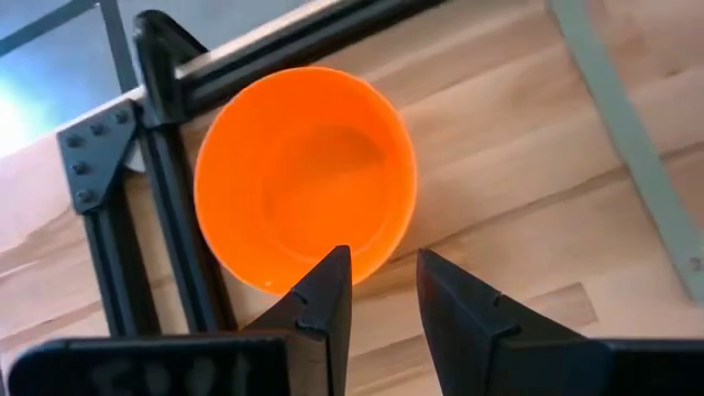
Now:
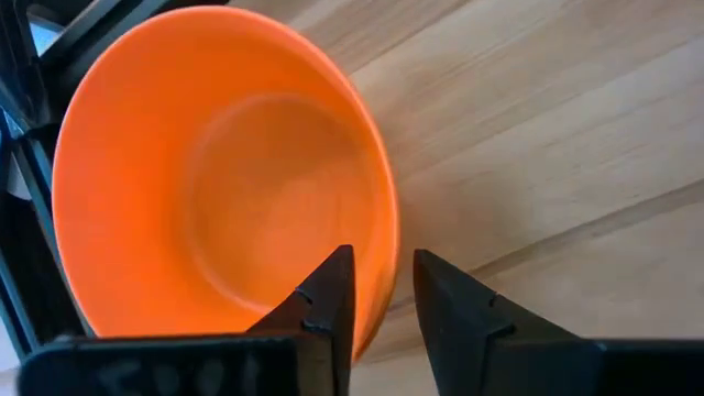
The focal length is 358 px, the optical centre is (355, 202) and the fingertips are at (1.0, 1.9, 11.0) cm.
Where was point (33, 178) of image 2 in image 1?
[150, 157]
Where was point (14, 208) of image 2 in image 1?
[126, 176]
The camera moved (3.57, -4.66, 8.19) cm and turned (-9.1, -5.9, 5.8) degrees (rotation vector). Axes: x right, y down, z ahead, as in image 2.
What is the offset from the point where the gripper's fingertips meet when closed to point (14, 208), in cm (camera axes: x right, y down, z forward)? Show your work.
Same point in image 1: (126, 176)
Lens distortion: small
With the camera's turn undone = (126, 176) rotated by (9.1, 5.9, -5.8) degrees = (167, 142)
Shift in x = 167 − 14 = 153 px
Pixels from centre = 167 − 355 = -188 px
Depth = (focal length × move right − pixels from centre × move ahead) ÷ shift = (358 × 3.57 − (-188) × 8.19) ÷ 153 = (1278.06 − (-1539.72)) ÷ 153 = 2817.78 ÷ 153 = 18.4 cm
Right of the camera ≈ -17.7 cm
Down from the camera ≈ 0.3 cm
Offset = (right, down, depth) − fingertips = (-17.7, 0.3, 18.4) − (1.0, 1.9, 11.0) = (-18.7, -1.6, 7.4) cm
Between the fingers? no
